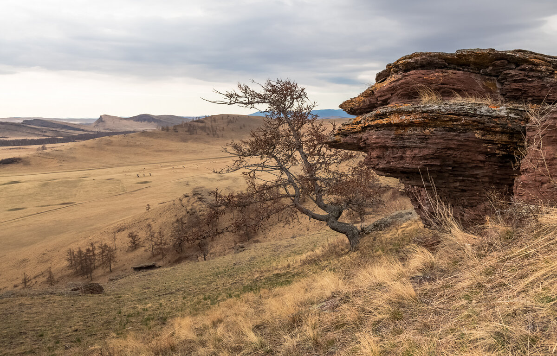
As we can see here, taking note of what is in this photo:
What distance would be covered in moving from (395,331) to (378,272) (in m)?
1.89

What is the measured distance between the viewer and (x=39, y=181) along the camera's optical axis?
66688 mm

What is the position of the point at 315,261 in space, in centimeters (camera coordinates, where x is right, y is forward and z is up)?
(155, 1239, -346)

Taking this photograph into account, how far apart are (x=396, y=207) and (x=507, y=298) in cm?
1880

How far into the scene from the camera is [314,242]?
60.3 ft

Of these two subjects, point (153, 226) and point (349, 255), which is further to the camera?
point (153, 226)

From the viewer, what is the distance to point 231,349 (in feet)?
16.2

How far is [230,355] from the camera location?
15.4 feet

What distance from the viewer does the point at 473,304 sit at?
3314 mm

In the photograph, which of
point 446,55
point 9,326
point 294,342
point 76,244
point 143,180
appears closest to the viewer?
point 294,342

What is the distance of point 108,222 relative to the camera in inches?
1516

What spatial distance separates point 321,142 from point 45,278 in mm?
29185

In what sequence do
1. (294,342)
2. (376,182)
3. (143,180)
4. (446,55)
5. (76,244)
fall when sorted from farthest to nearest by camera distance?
(143,180), (76,244), (376,182), (446,55), (294,342)

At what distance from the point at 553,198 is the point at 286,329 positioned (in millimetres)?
4773

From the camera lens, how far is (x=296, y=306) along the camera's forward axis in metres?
5.78

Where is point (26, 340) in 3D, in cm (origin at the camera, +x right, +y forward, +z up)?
(-799, 946, -514)

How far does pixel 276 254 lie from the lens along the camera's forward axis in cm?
1842

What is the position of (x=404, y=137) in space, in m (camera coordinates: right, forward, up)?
(2.94, 6.97, 0.95)

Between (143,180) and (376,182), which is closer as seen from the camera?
(376,182)

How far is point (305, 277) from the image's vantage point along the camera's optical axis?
996cm

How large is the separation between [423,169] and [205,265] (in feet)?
55.3

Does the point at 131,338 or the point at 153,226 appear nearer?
the point at 131,338

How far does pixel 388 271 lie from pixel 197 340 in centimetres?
392
